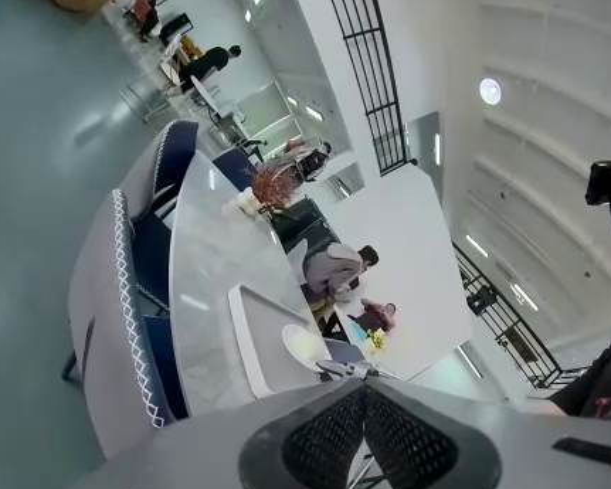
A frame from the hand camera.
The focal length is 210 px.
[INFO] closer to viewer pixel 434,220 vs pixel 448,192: pixel 434,220
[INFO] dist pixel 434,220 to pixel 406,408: 4.2m
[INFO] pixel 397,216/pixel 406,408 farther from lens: pixel 397,216
